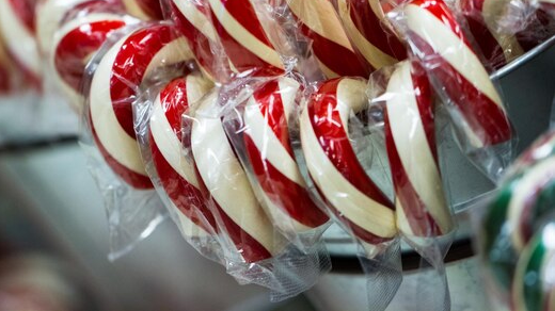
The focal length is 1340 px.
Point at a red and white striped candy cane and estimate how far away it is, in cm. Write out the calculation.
Pixel: (414, 152)
Edges: (403, 61), (425, 235)
Apparent size = √((425 − 403)² + (235 − 61)²) = 175 px
Actual size ≈ 5.5 cm
Distance from the camera = focal length × actual size / apparent size = 1340 × 5.5 / 175 = 42.1 cm
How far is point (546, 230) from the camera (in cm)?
36.1
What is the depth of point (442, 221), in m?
0.422
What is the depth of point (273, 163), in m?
0.435
